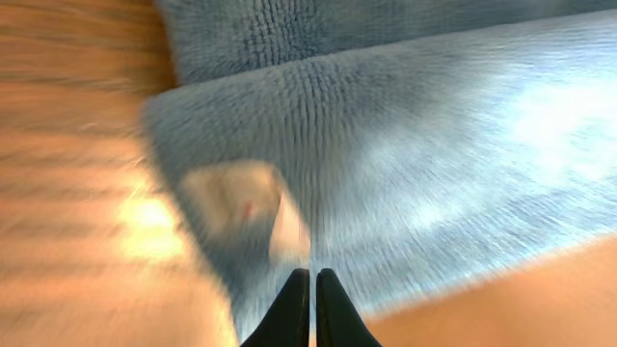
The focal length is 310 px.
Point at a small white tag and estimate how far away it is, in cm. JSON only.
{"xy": [236, 189], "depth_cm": 9.9}
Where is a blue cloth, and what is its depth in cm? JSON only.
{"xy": [436, 138], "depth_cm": 10.6}
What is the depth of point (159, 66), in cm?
8.8
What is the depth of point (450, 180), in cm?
11.5
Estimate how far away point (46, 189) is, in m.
0.093
